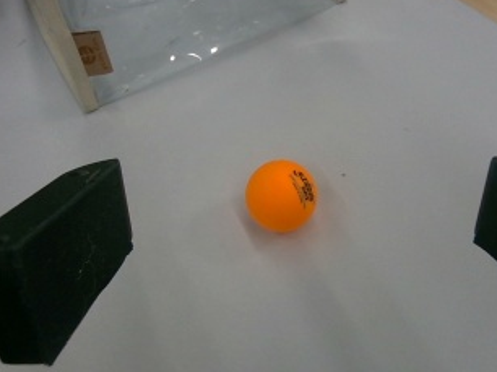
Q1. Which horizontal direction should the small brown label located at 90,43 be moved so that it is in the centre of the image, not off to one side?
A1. right

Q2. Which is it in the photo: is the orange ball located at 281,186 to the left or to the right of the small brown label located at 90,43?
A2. right

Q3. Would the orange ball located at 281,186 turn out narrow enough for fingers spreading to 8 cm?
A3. yes

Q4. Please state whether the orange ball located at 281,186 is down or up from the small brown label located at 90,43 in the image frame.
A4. down

